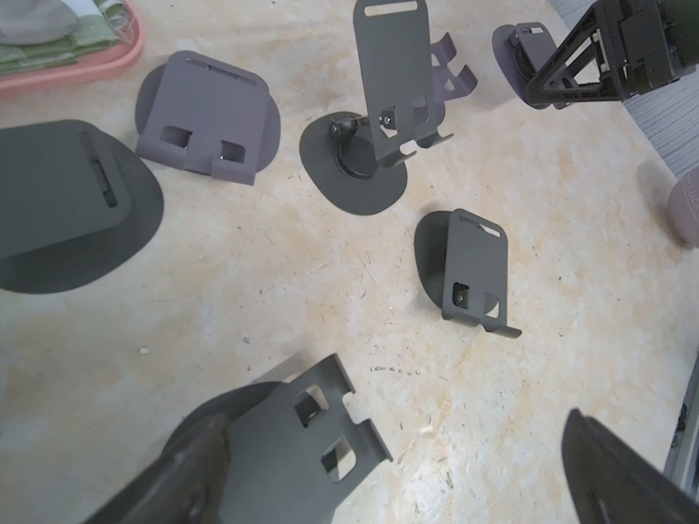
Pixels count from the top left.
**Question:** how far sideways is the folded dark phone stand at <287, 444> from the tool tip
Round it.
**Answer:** 5 cm to the left

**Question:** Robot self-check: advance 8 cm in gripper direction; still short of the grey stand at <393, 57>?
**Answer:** yes

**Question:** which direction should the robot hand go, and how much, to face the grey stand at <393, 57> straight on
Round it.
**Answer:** 0 cm to the right and 8 cm up

